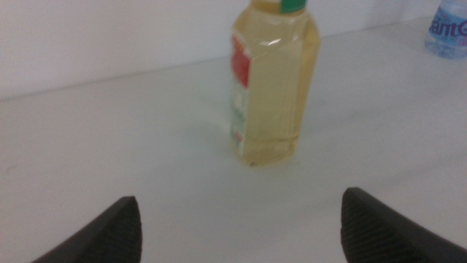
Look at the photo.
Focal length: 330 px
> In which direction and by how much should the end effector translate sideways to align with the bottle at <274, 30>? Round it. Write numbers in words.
three centimetres right
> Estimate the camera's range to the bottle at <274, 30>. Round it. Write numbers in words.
twenty-five centimetres
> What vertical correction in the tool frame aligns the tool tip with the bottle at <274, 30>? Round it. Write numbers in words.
five centimetres up
